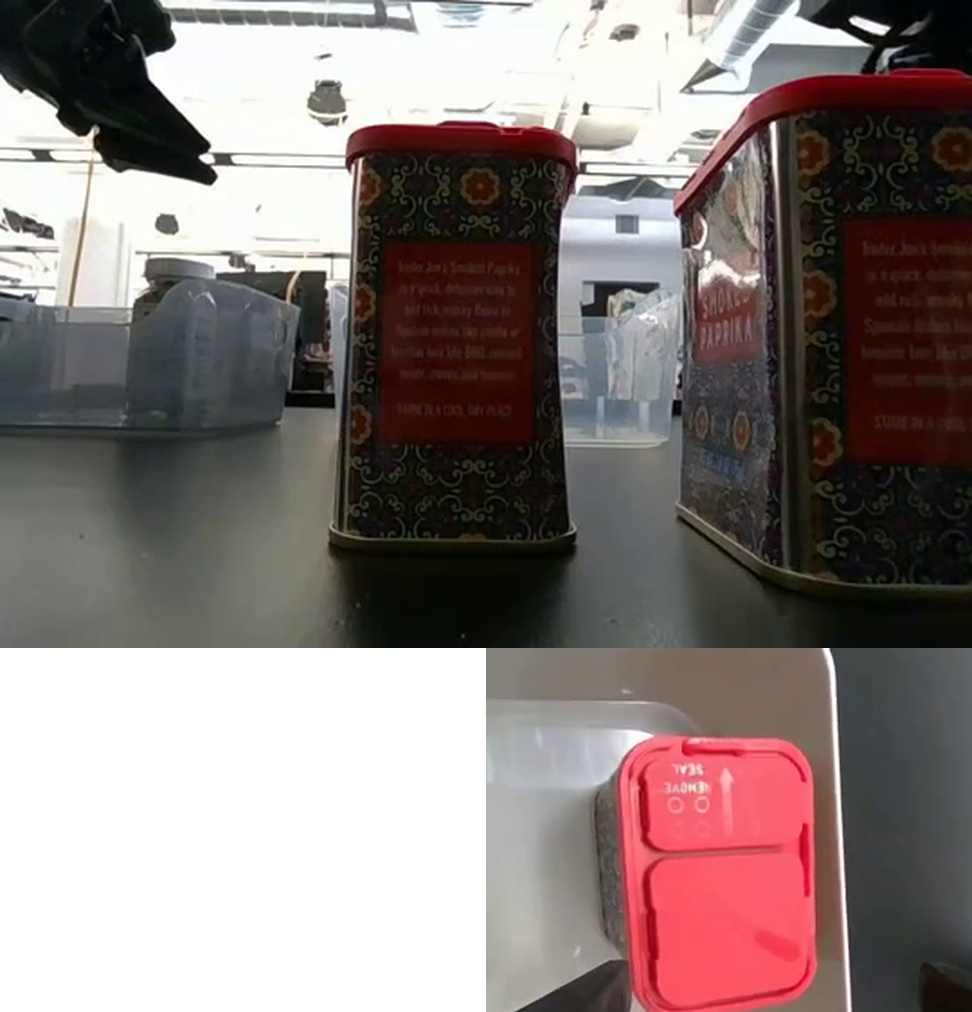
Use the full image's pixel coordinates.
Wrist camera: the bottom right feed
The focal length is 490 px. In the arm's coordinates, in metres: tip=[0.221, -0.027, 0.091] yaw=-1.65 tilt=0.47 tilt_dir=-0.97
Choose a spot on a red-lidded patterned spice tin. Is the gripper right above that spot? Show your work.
Red-lidded patterned spice tin: at (718, 874)
Going straight down, the gripper lands at: (762, 970)
Error right in the image ≈ -0.012 m
Error up in the image ≈ 0.024 m
Image right, in the arm's axes = (cos(yaw), sin(yaw)) = (cos(-1.65), sin(-1.65)) = (-0.079, -0.997)
Image up, in the arm's axes = (-sin(yaw), cos(yaw)) = (0.997, -0.079)
Move = error right × image right + error up × image up = -0.012 × (-0.079, -0.997) + 0.024 × (0.997, -0.079) = (0.025, 0.010) m
Goal = tip + move = (0.221, -0.027) + (0.025, 0.010) = (0.246, -0.017) m
Length of the move = √(0.025² + 0.010²) = 0.027 m
Lined up (within 0.02 m)? 0.027 ≥ 0.02, so no
